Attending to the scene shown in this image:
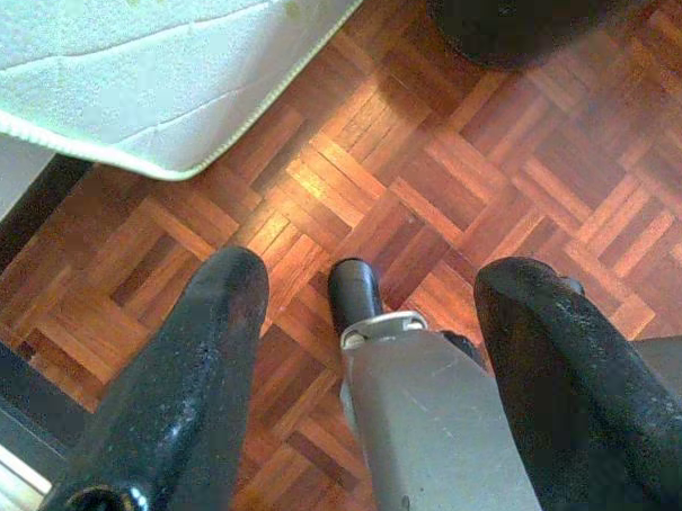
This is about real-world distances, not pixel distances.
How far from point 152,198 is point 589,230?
2.072 feet

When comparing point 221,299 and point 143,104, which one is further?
point 143,104

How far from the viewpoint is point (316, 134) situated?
2.106 ft

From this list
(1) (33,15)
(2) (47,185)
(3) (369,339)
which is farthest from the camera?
(2) (47,185)

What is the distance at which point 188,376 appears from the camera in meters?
0.061

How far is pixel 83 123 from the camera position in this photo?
299 mm

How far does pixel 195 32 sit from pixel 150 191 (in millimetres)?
348

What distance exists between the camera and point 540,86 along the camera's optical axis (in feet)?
2.183

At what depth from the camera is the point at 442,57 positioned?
65.0 centimetres

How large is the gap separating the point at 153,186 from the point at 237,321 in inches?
24.12

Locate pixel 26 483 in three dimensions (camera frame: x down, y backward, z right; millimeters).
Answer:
(281, -563, -387)

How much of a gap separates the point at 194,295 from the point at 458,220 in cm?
62.0

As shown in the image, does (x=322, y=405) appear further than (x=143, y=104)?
Yes

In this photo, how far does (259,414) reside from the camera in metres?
0.648

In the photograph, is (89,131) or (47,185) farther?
(47,185)

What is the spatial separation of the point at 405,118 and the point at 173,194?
0.343 m

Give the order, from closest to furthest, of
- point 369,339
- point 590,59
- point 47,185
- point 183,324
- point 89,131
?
1. point 183,324
2. point 89,131
3. point 369,339
4. point 47,185
5. point 590,59

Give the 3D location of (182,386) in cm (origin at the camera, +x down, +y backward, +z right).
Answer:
(1.7, -6.0, -2.1)

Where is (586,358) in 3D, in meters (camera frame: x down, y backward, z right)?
(0.015, -0.066, 0.035)

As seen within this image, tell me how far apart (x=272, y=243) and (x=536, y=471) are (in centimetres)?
58.1

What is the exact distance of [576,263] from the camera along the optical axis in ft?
2.224

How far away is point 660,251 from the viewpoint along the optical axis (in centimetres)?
68.2

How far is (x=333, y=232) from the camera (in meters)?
0.649
